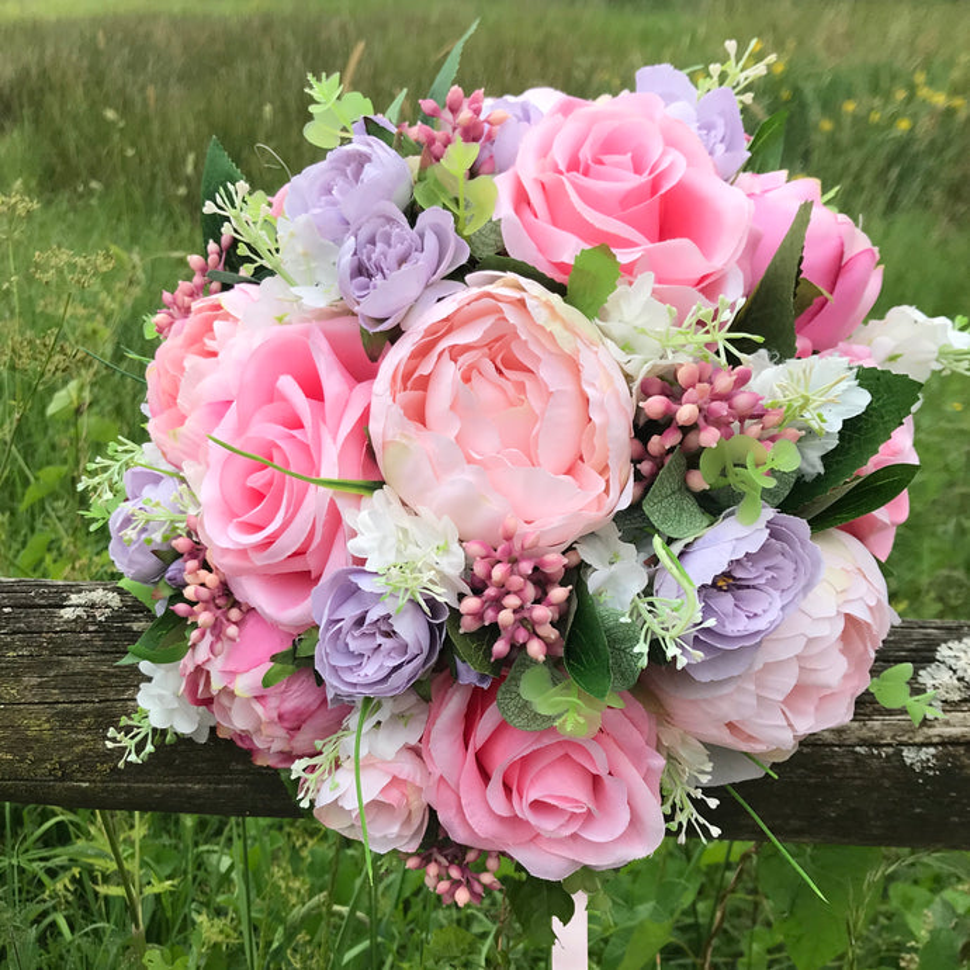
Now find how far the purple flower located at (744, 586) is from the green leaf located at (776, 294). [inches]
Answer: 3.8 inches
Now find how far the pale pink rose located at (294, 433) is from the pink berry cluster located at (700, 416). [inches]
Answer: 4.9 inches
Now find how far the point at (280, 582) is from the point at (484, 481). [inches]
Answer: 3.2 inches
